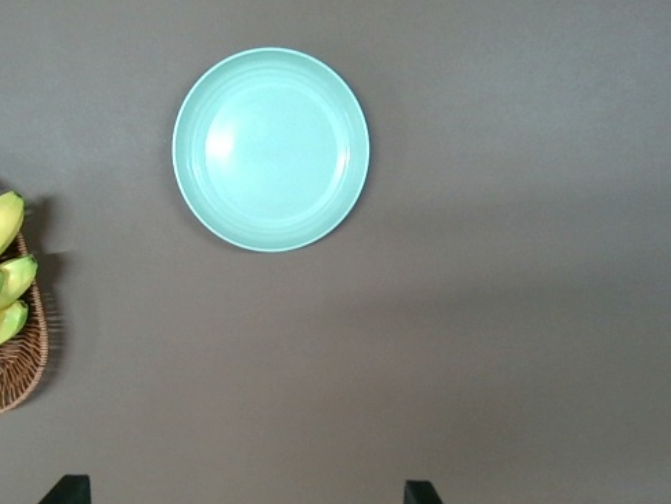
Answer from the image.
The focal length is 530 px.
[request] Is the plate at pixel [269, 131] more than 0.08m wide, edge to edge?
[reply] Yes.
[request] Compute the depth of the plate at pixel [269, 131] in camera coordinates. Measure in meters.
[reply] 0.551m.
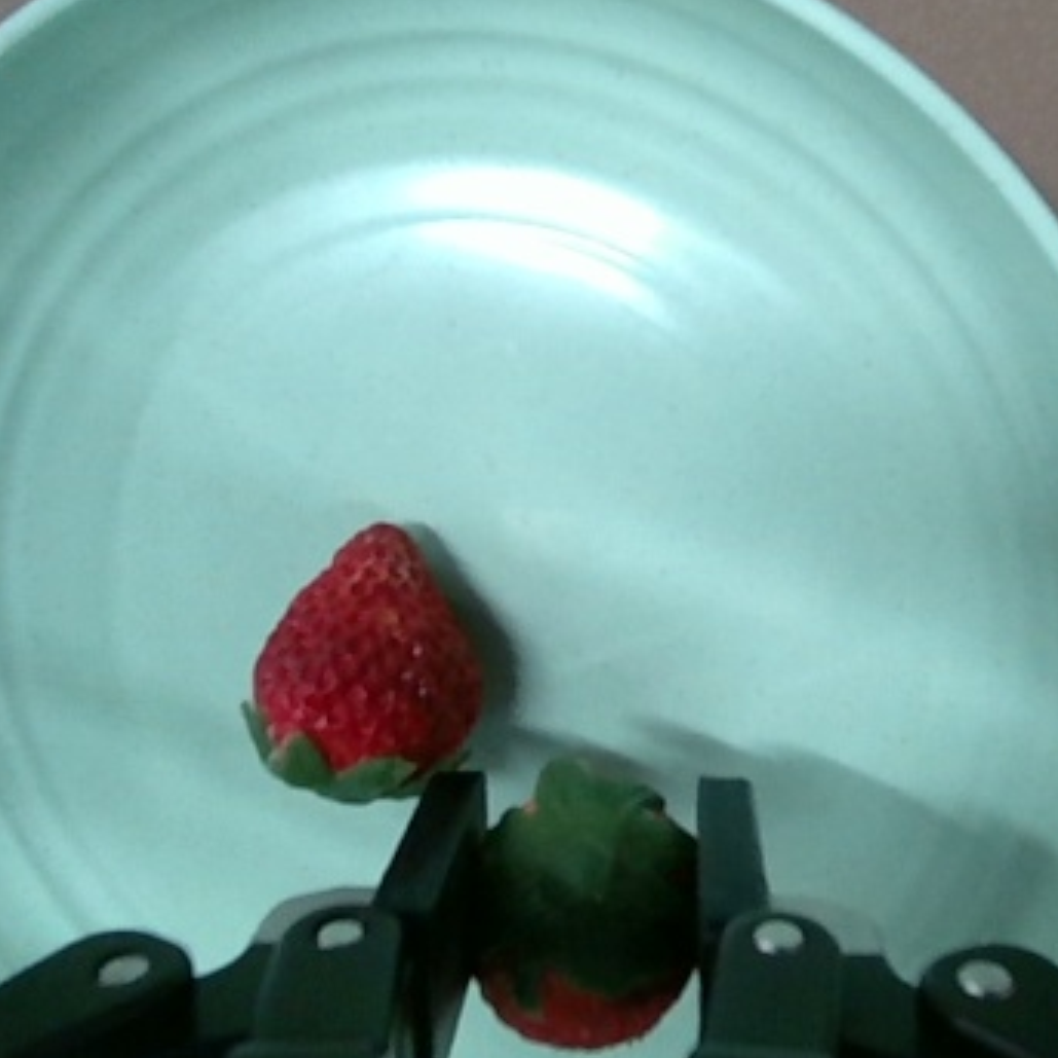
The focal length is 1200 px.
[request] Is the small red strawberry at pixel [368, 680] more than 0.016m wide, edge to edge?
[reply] Yes.
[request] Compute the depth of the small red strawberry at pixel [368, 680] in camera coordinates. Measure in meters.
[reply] 0.157m.
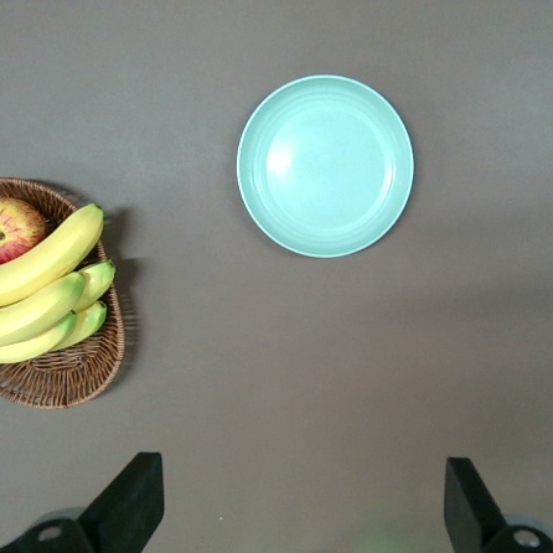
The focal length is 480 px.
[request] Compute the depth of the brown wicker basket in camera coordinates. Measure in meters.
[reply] 0.599m.
